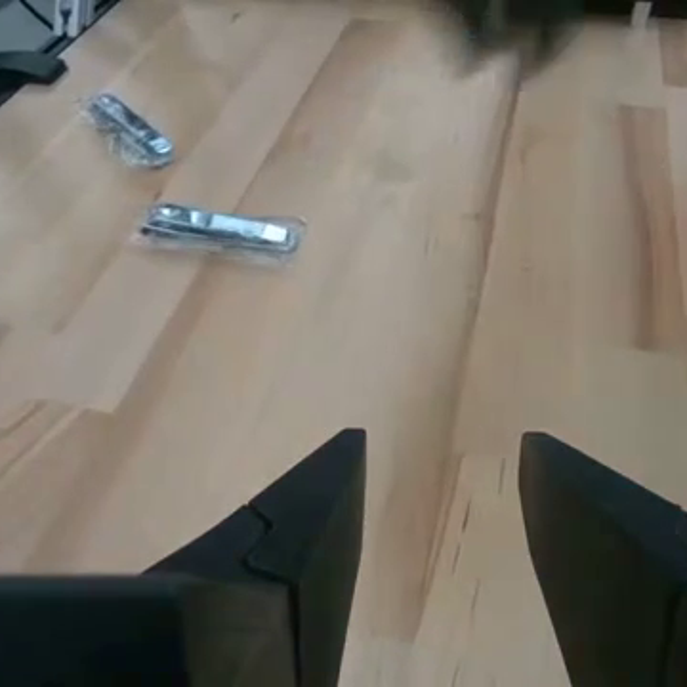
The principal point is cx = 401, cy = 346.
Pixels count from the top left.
Tell me the x, y, z offset in m from the gripper's fingertips to the small packet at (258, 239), along camera axes x right, y down, z forward.
Answer: (-0.079, -0.073, 0.201)
